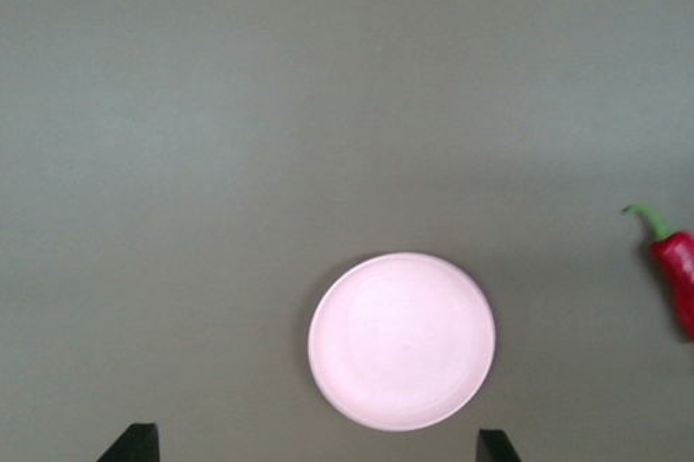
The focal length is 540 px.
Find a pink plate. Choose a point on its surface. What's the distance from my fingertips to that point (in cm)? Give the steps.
Where the fingertips would meet: pixel (318, 460), depth ≈ 16.4 cm
Pink plate: pixel (401, 340), depth ≈ 59.8 cm
Ahead = object depth − fingertip depth = 59.8 − 16.4 = 43.4 cm
Right of the fingertips ≈ 6.5 cm
Down from the fingertips ≈ 3.0 cm
Total distance = √(ahead² + right² + down²) = √(43.4² + 6.5² + 3.0²) = 44.0 cm
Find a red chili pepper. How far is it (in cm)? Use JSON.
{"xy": [676, 251], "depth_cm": 55.6}
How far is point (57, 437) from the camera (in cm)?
61.8
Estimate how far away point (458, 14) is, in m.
0.54
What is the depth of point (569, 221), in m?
0.58
